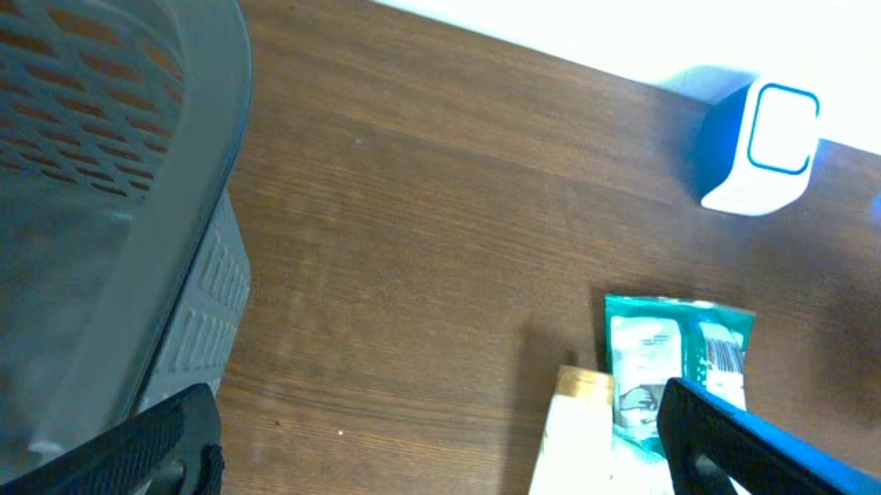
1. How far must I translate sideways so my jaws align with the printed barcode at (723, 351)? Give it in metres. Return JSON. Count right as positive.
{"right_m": 0.26}
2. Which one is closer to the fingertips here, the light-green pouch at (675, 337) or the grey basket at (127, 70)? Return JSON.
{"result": "grey basket"}
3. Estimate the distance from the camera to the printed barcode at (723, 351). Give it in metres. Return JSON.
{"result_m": 0.41}
